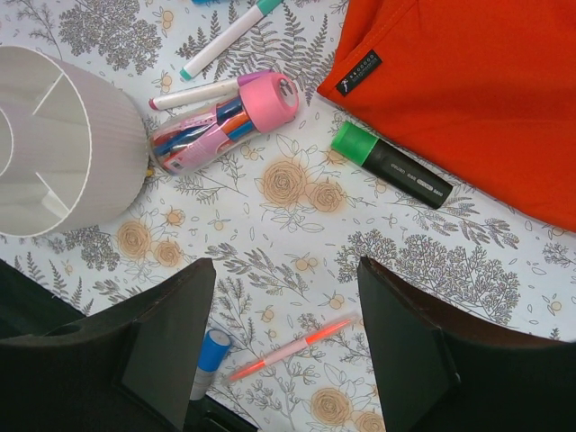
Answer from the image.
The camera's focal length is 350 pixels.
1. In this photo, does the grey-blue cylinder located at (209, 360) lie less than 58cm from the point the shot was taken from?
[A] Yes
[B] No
[A] Yes
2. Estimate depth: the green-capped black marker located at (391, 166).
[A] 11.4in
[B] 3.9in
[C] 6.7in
[A] 11.4in
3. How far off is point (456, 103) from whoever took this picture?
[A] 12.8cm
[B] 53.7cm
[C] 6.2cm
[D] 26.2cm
[D] 26.2cm
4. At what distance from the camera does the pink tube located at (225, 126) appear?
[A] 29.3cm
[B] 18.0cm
[A] 29.3cm
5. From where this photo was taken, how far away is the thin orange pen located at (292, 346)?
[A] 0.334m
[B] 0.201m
[A] 0.334m
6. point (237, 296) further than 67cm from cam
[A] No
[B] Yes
[A] No
